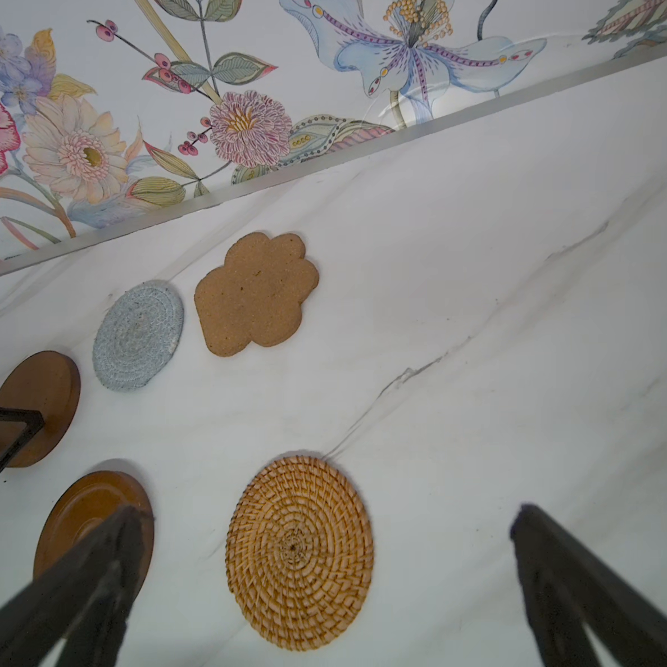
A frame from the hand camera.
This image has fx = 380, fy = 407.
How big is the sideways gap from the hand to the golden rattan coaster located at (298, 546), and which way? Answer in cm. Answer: left 2.0
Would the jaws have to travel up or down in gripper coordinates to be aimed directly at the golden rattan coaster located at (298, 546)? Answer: down
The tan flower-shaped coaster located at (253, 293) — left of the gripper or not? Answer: Yes
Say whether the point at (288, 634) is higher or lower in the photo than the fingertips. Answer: Lower
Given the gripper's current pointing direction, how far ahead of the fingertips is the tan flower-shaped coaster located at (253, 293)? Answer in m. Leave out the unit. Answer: 0.258
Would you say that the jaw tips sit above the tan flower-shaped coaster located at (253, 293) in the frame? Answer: No
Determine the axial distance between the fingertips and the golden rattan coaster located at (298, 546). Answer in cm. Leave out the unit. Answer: 10.4
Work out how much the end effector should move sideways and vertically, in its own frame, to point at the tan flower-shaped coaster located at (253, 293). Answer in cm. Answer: left 6.9 / down 5.0
